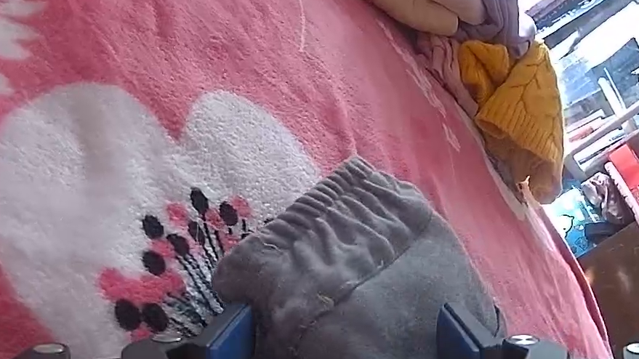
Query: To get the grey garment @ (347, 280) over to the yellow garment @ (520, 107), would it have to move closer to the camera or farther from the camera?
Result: farther
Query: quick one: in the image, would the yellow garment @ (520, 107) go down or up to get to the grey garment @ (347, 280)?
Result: down
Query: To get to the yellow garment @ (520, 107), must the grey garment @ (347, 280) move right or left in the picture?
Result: right
